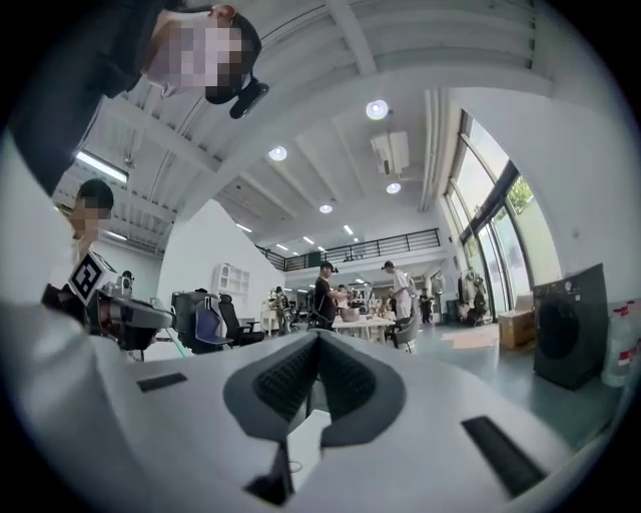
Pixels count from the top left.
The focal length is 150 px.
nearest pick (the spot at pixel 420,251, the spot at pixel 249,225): The spot at pixel 420,251.
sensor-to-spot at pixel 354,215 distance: 6.7 metres.
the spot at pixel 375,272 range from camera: 6.2 metres.
